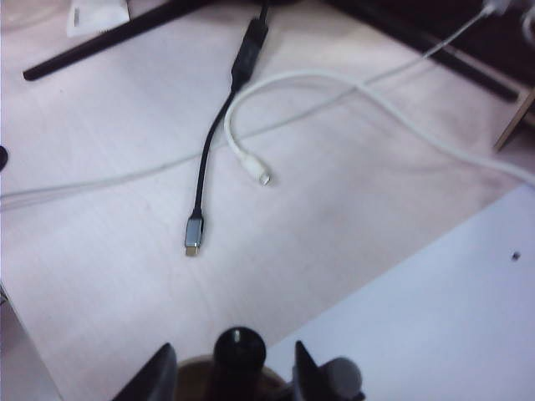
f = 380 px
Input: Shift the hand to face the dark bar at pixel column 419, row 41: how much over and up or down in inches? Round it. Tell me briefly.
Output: Roughly 6 inches to the right and 1 inch up.
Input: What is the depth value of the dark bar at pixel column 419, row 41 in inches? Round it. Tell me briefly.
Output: 15 inches.
